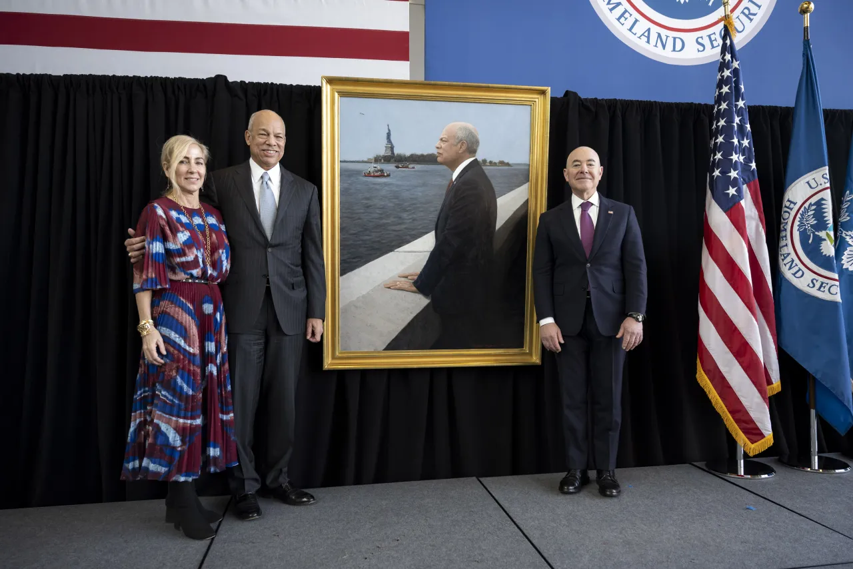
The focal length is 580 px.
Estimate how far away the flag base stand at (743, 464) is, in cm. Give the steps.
Opposite edges: (705, 465), (775, 473)
Physical span ≈ 37.6 cm
Span in pixels = √((775 − 705)² + (473 − 465)²) = 70 px
Distance = focal length × physical span / span in pixels = 580 × 37.6 / 70 = 311.5 cm
